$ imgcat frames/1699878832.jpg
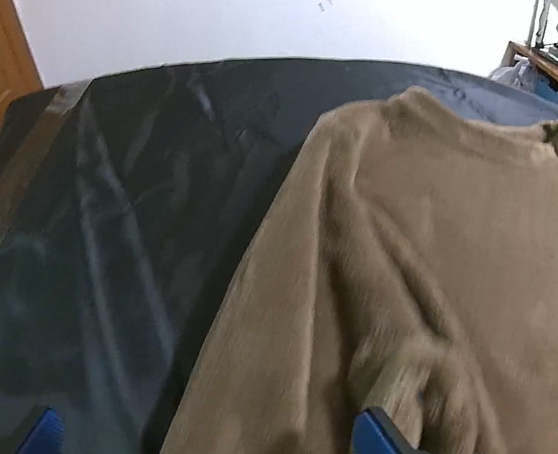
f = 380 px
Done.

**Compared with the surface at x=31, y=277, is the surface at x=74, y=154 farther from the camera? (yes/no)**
yes

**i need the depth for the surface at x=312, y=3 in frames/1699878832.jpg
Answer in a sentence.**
I'd estimate 1315 mm.

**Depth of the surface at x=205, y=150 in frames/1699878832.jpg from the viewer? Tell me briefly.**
Approximately 358 mm.

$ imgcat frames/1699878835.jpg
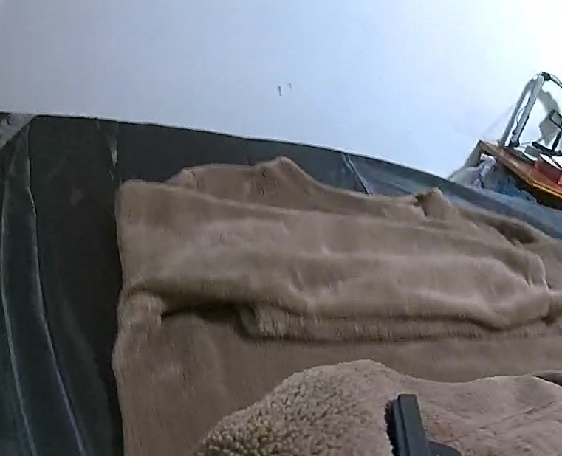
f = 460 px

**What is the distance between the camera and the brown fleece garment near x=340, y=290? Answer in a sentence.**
The brown fleece garment near x=340, y=290 sits about 319 mm away.

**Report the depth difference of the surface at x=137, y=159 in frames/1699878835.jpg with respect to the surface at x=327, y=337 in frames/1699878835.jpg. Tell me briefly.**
227 mm, approximately.

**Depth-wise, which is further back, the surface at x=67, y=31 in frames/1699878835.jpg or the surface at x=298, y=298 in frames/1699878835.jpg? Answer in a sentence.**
That would be the surface at x=67, y=31 in frames/1699878835.jpg.

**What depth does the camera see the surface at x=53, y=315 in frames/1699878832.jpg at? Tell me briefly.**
214 mm, roughly.

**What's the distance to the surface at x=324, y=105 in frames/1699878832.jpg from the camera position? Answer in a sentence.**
The depth is 434 mm.

